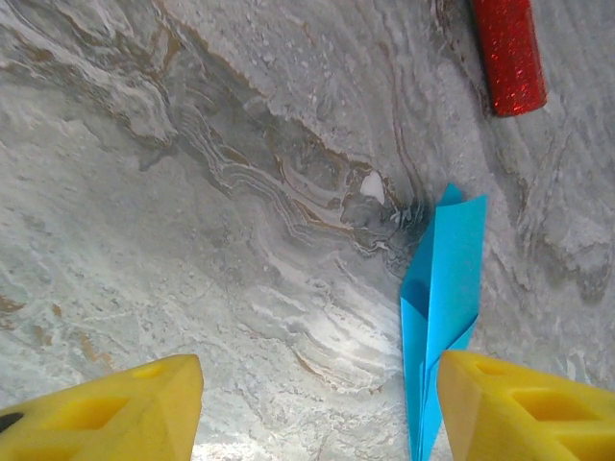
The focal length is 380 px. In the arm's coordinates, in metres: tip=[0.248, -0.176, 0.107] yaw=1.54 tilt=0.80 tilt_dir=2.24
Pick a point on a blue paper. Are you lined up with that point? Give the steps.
Blue paper: pixel (440, 288)
Where the gripper would land, going straight down: (186, 316)
Gap right in the image ≈ 0.152 m
Gap up in the image ≈ 0.004 m
Image right, in the arm's axes = (cos(yaw), sin(yaw)) = (cos(1.54), sin(1.54)) = (0.031, 1.000)
Image up, in the arm's axes = (-sin(yaw), cos(yaw)) = (-1.000, 0.031)
Move = gap right * image right + gap up * image up = 0.152 * (0.031, 1.000) + 0.004 * (-1.000, 0.031) = (0.001, 0.152) m
New position = tip + move = (0.248, -0.176) + (0.001, 0.152) = (0.249, -0.024) m
Length of the move = sqrt(0.001^2 + 0.152^2) = 0.152 m
Lined up (within 0.02 m)? 0.152 >= 0.02, so no
